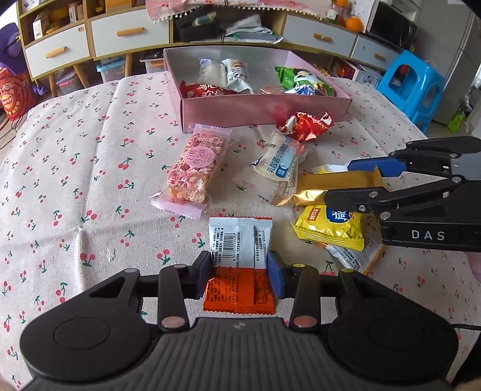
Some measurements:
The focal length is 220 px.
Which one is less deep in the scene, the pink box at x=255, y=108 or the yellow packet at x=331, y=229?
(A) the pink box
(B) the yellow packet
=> B
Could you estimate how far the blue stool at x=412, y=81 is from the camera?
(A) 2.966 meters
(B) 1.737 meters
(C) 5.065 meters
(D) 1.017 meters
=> D
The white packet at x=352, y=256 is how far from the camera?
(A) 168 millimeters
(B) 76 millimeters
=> A
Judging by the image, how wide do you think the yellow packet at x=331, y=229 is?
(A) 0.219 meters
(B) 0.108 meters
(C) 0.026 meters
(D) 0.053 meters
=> C
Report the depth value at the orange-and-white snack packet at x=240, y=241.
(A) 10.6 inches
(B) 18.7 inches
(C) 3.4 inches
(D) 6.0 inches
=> D
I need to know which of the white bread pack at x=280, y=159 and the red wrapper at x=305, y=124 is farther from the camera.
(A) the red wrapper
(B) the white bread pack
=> A
